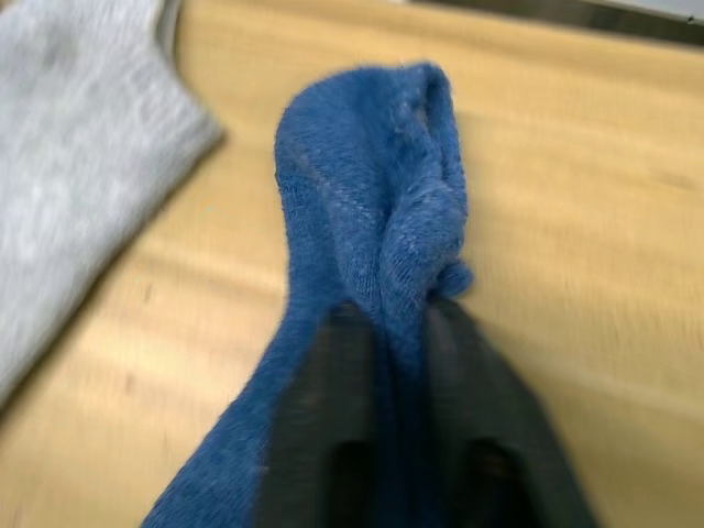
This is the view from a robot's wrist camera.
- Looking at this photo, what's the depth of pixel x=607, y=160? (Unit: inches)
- ~5.1 inches
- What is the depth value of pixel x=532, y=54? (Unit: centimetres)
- ~14.5 centimetres
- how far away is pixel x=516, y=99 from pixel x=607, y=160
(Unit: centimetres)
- ~3.4 centimetres
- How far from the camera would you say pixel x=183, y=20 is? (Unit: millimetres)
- ~166 millimetres
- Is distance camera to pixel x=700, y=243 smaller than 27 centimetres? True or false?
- true
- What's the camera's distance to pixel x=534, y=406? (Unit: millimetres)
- ~67 millimetres
